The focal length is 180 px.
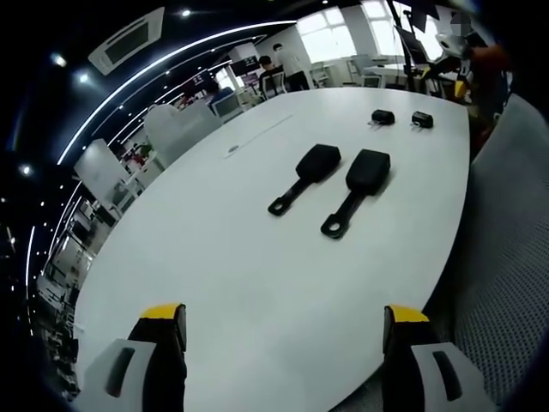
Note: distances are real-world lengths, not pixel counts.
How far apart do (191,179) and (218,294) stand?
43.8cm

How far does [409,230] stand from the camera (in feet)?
0.583

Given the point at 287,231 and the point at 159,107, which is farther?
the point at 159,107

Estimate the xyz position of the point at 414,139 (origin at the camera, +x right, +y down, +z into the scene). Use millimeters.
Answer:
(270, -162, 275)

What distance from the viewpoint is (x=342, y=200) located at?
0.246 m

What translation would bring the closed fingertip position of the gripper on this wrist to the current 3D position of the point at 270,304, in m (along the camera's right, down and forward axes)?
(-0.017, 0.037, 0.073)

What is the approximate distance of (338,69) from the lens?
3.328 meters

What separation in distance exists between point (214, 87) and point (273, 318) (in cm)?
389.5

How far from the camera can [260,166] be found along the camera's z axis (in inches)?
15.59

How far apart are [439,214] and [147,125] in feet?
9.862

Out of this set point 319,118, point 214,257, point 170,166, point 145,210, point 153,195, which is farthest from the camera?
point 170,166

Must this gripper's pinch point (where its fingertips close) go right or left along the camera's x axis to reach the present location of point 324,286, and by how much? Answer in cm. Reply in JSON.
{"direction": "right", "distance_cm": 4.1}

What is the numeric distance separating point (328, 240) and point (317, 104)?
2.024 feet

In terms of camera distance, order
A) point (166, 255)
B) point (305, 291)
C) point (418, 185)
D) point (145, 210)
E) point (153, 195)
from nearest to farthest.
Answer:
point (305, 291) → point (418, 185) → point (166, 255) → point (145, 210) → point (153, 195)

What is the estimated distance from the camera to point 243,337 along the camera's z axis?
171mm

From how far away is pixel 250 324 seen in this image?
0.586ft

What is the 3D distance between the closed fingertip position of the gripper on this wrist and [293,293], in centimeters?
7.6

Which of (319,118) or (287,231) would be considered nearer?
(287,231)

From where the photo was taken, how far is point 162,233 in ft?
1.280

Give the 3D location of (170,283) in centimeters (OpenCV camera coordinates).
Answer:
(-20.1, 11.7, 26.7)

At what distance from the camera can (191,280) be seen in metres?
0.253

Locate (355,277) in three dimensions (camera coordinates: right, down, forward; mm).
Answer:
(76, 62, 173)

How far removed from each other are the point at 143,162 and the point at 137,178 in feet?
0.997

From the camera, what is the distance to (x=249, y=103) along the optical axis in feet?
8.712

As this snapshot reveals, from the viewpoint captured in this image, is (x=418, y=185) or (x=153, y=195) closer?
(x=418, y=185)

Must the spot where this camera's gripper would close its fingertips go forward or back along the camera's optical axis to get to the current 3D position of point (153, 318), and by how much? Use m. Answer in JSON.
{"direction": "back", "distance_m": 0.044}

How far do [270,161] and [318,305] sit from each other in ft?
1.046
